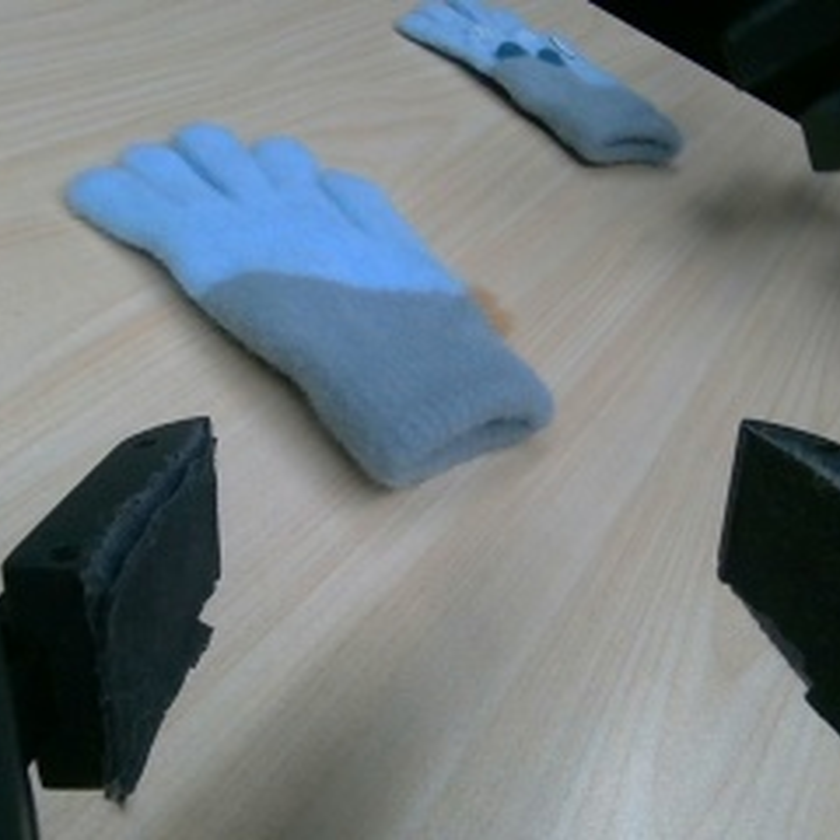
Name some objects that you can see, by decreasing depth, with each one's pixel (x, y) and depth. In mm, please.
blue and gray glove: [589, 110], 302 mm
blue and gray glove: [316, 271], 194 mm

